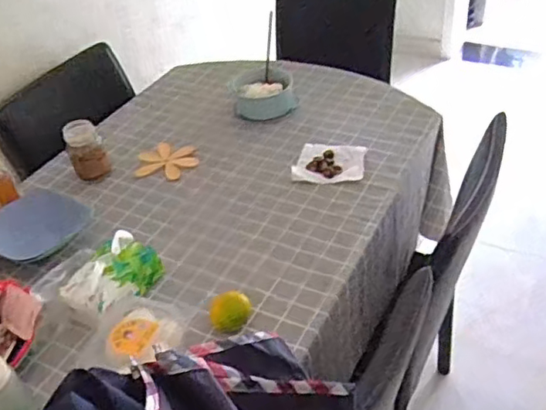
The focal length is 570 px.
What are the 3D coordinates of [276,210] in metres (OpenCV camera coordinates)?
(0.009, 0.011, 1.224)

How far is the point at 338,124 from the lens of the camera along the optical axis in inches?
57.70

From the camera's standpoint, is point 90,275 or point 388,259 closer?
point 90,275

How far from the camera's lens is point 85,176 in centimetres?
135.9

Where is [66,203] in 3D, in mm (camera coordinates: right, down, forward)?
(-436, -2, 1243)

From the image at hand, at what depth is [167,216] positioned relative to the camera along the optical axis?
124.0 cm

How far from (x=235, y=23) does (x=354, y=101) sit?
0.63m

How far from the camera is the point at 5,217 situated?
1.19m

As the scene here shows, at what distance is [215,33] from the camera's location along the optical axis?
1932mm

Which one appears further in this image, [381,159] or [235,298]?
[381,159]

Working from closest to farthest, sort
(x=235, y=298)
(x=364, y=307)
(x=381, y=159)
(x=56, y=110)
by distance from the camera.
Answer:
(x=235, y=298) → (x=364, y=307) → (x=381, y=159) → (x=56, y=110)

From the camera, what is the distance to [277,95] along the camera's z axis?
152.0cm

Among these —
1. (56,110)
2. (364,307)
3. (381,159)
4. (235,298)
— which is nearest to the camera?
(235,298)

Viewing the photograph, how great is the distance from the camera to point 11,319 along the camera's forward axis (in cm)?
100.8

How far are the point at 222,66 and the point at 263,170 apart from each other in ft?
2.17

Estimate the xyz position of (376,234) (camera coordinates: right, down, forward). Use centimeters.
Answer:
(20.9, 6.0, 115.1)

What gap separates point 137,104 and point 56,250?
2.034 feet

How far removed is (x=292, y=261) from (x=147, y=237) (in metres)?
0.31

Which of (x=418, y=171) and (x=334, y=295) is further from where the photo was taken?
(x=418, y=171)

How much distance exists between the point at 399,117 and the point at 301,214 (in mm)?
476

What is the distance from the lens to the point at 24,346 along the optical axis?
0.95 meters

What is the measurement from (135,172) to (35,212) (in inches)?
10.03

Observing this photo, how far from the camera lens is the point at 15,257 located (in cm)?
114.2
